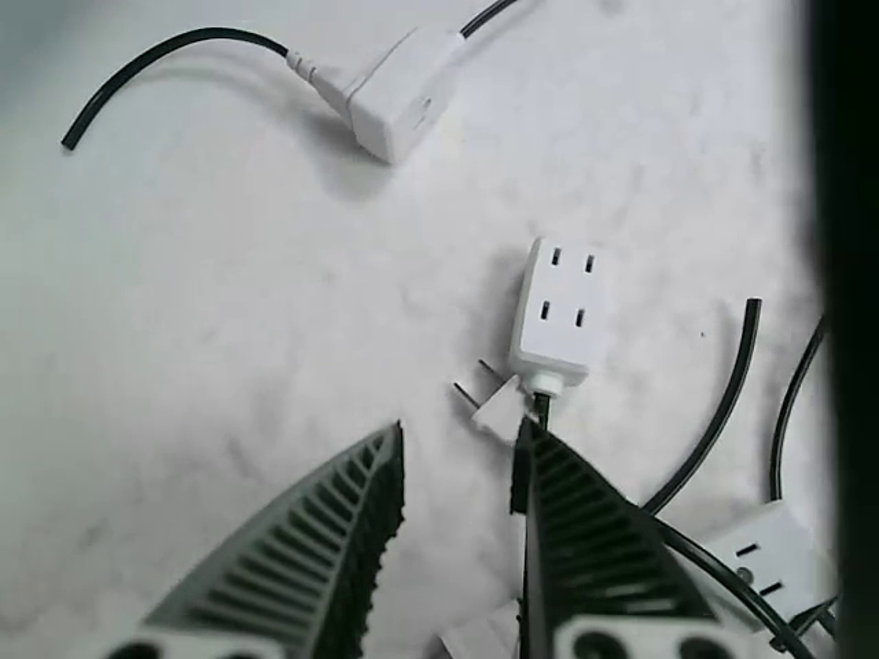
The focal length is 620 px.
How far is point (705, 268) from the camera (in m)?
0.209
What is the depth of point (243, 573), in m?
0.087
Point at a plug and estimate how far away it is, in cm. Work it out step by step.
Position in the image: (559, 315)
Opposite edges: (544, 393), (574, 245)
Size in the image = √((574 − 544)² + (393 − 245)²) = 151 px
True size ≈ 5.0 cm
Distance from the camera = focal length × true size / size in the image = 620 × 5.0 / 151 = 20.5 cm
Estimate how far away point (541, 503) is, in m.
0.102
